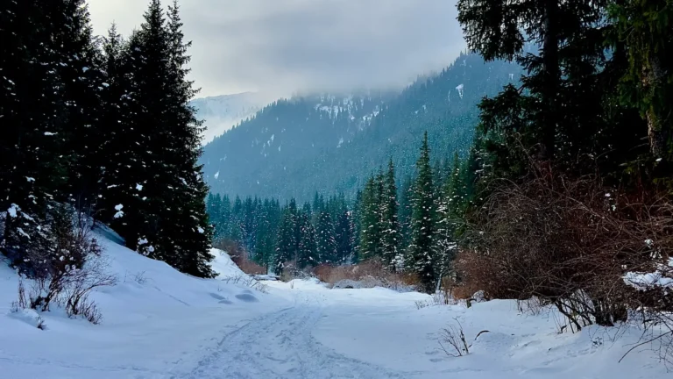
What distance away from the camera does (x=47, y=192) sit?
1112cm

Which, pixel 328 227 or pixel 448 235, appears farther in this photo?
pixel 328 227

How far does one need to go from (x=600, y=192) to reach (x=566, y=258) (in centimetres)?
103

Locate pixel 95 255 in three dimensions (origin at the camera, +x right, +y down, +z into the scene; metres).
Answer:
(-7.24, 1.98, 11.94)

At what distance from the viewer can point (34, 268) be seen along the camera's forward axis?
30.7 feet

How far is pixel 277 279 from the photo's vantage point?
54750mm

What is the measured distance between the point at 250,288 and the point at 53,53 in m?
14.2

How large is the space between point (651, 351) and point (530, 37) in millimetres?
8063

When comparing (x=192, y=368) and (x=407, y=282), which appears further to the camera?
(x=407, y=282)

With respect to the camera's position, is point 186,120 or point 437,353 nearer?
point 437,353

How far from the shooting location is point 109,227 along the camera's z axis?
18.5m

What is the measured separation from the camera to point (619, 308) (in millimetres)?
4727

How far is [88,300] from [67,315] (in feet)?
5.59

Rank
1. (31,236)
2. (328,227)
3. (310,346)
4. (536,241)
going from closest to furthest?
(536,241) → (310,346) → (31,236) → (328,227)

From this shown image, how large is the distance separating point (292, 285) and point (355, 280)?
10336mm

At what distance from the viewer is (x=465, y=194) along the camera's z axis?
1371 inches

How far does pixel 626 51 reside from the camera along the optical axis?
6711 millimetres

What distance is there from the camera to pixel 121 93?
18016 mm

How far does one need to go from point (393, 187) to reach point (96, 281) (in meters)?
40.3

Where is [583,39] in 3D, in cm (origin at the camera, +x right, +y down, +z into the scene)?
(514, -311, 829)

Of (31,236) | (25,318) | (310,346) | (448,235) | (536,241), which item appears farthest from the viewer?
(448,235)

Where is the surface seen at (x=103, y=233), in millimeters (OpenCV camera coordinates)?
(-9802, 1864, 16766)

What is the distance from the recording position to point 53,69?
1123cm
